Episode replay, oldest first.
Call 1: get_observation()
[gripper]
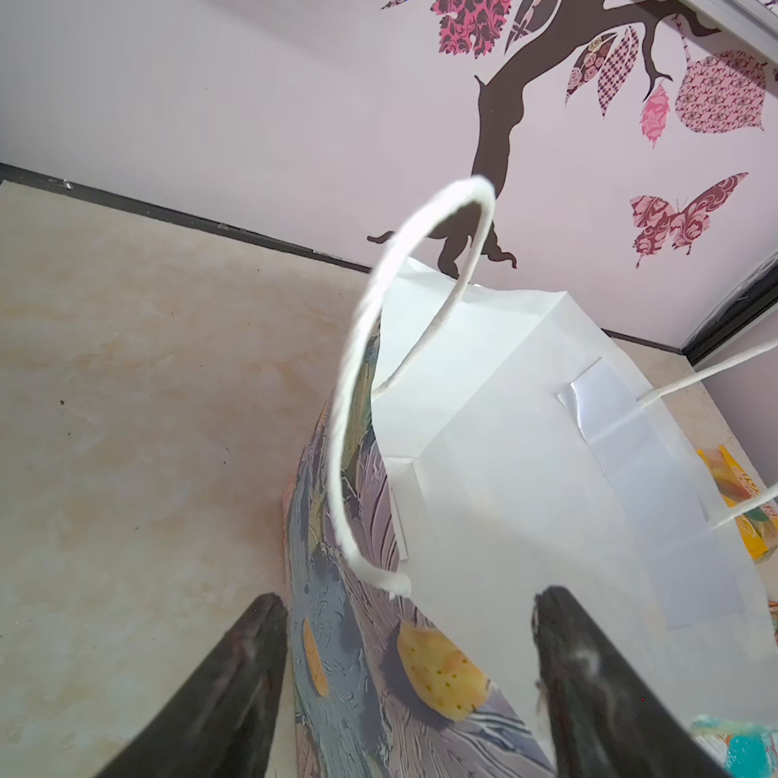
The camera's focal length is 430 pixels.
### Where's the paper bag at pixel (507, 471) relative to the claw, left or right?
right

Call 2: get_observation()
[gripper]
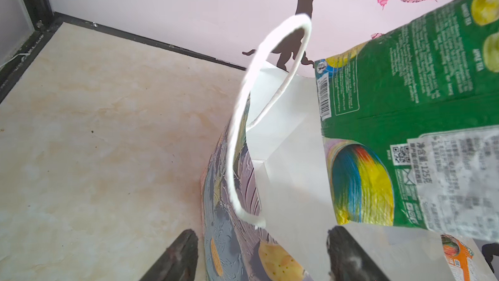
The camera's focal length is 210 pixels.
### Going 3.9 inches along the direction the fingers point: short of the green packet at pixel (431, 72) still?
no

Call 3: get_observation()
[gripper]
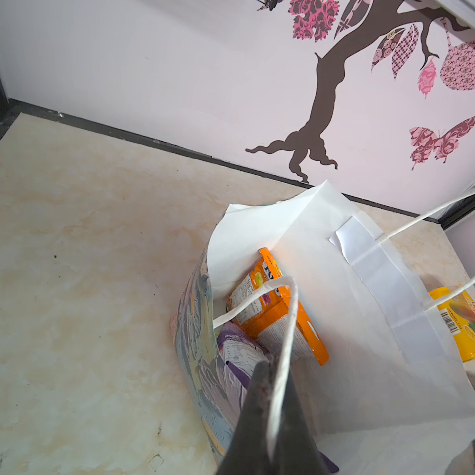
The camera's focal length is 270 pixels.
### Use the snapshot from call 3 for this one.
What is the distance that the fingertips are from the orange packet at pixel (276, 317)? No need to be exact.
about 9 inches

